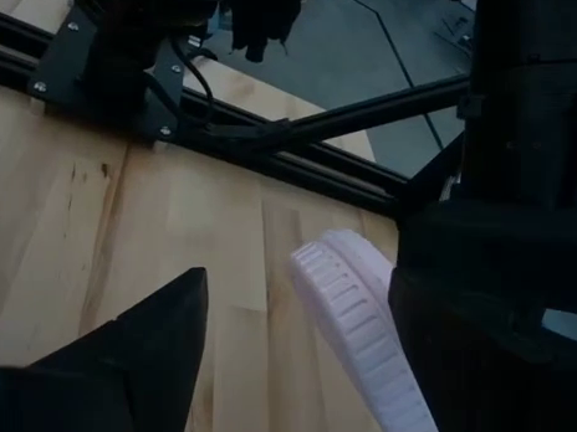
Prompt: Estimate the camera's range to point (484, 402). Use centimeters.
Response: 7.1 cm.

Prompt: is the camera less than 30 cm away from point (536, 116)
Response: Yes.

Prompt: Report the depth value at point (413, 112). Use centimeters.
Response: 41.3 cm.

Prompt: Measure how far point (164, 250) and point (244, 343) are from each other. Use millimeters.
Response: 98 mm.

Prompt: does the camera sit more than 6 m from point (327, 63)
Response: No.

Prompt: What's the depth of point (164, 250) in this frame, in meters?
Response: 0.324 m.

